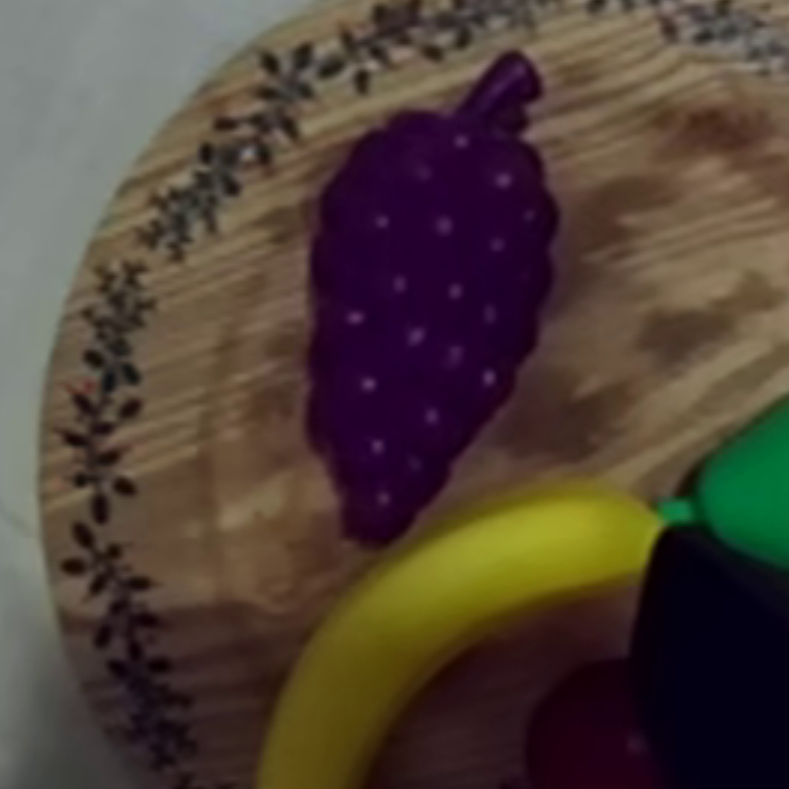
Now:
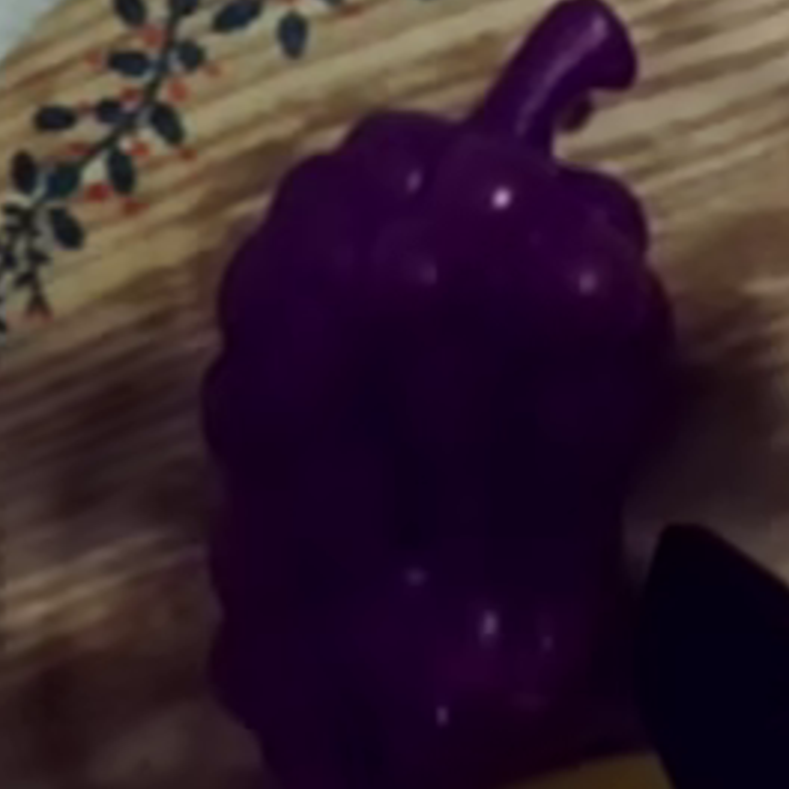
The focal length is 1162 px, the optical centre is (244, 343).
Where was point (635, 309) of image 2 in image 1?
[528, 194]
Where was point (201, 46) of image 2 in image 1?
[311, 86]
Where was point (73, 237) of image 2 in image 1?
[234, 189]
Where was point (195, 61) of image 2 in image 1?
[307, 94]
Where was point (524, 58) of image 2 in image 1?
[481, 84]
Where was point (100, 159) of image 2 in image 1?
[251, 147]
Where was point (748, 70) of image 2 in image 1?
[618, 98]
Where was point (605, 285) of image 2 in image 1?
[512, 180]
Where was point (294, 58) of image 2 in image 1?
[362, 93]
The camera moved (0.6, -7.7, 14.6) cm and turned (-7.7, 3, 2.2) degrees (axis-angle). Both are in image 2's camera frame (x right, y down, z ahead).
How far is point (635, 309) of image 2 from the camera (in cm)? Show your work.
Match in image 1: (528, 194)
Lens distortion: too large to triangulate
Depth ≈ 14.5 cm
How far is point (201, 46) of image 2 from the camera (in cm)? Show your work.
Match in image 1: (311, 86)
Lens distortion: too large to triangulate
Depth ≈ 19.9 cm
